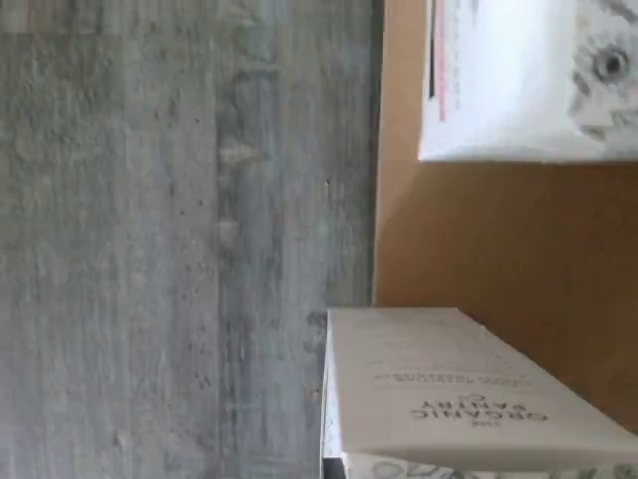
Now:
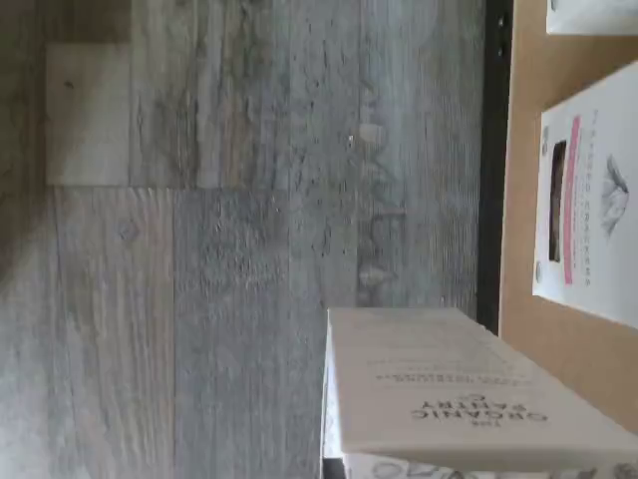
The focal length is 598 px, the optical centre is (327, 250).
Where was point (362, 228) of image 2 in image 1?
[221, 89]
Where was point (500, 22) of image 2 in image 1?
out of view
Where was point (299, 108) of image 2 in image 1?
out of view
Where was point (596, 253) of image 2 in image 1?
[466, 61]
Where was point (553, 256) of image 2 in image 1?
[433, 96]
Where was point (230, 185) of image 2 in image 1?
[43, 28]
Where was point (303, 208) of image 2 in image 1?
[141, 60]
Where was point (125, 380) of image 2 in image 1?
out of view
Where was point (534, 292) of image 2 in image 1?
[421, 159]
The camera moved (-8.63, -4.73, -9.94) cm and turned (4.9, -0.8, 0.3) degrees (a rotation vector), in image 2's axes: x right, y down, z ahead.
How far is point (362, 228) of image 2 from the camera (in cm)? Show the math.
Match in image 1: (221, 89)
Lens distortion: small
Corrected for the turn = (221, 89) rotated by (-4.9, 0.8, -0.3) degrees = (231, 144)
Disparity in x = 231 - 362 = -131 px
Pixels from centre = 231 - 327 = -96 px
Depth = (focal length · move right - pixels from centre · move ahead) / disparity = (598 · (-8.63) - (-96) · (-9.94)) / (-131) = (-5160.74 - 954.24) / (-131) = -6114.98 / (-131) = 46.7 cm
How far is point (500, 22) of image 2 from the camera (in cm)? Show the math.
Match in image 1: out of view, so can't triangulate
Depth ≈ 41.7 cm
